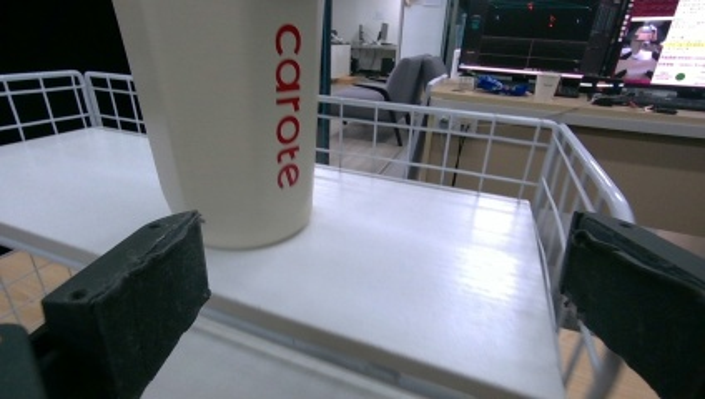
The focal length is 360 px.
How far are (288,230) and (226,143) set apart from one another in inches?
2.03

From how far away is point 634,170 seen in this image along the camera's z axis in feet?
4.24

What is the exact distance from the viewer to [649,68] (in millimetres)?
1447

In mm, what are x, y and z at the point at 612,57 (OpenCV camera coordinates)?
(1089, -592, 1496)

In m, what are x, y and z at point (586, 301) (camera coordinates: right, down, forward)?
(0.051, 0.023, 0.079)

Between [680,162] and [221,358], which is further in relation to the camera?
[680,162]

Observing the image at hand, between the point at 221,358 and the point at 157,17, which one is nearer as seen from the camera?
the point at 157,17

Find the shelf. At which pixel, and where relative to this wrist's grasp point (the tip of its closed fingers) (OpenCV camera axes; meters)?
(416, 275), offset (0.018, 0.026, 0.040)

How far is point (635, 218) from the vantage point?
4.450ft

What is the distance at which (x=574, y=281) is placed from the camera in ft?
0.27

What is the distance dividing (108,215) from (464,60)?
1777mm

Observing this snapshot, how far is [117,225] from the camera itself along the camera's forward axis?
0.18m

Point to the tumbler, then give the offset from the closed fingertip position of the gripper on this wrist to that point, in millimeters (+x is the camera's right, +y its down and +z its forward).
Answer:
(226, 117), offset (-55, -37, 22)

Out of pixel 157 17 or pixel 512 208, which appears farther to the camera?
pixel 512 208

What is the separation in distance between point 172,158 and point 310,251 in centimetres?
7.1

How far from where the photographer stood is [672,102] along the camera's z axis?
1338 mm

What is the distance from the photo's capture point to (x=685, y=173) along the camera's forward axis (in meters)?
1.25

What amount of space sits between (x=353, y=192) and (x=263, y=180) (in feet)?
0.29

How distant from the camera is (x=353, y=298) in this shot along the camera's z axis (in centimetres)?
13.8
